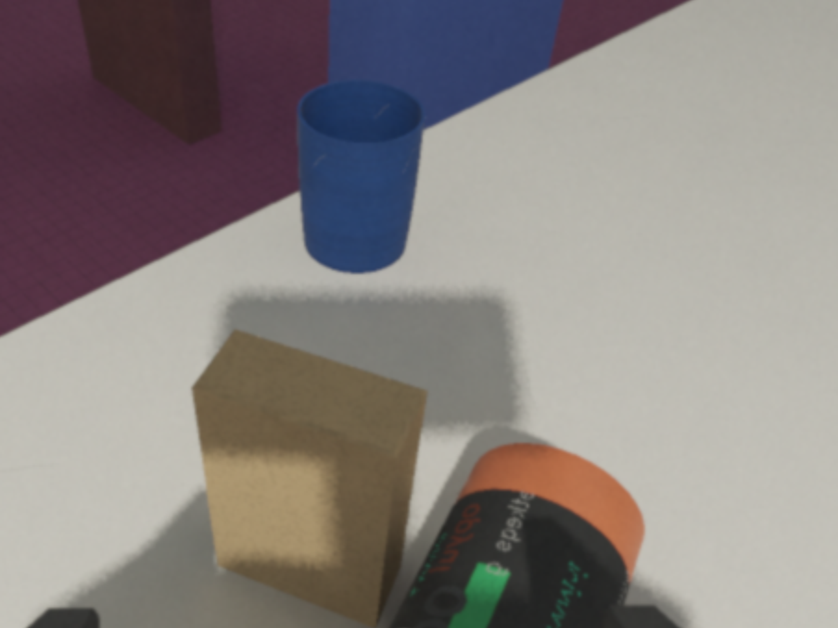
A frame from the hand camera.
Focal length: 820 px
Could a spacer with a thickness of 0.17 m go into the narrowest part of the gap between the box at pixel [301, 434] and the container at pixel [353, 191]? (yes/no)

No.

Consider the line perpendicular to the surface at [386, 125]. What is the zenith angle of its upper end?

89 degrees.

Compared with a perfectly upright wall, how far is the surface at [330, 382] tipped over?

90 degrees.

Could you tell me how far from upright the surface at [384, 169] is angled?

0 degrees.

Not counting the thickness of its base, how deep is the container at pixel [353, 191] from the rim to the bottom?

0.05 m.

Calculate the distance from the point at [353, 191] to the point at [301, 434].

0.13 m.

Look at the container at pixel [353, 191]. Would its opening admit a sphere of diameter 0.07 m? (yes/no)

No.

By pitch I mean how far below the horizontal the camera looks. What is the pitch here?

42 degrees.

